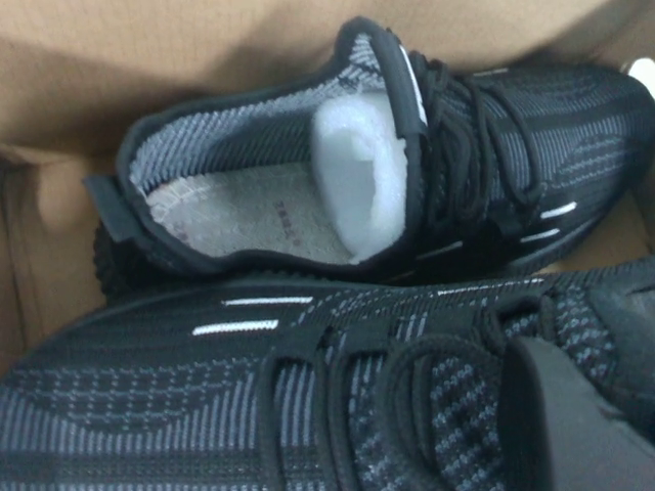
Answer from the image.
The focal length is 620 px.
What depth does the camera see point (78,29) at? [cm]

21 cm

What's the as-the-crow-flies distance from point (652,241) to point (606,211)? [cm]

5 cm

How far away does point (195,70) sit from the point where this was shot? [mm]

243 mm

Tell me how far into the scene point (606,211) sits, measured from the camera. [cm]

28 cm

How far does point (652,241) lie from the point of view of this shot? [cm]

31 cm

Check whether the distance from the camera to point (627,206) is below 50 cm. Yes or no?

Yes

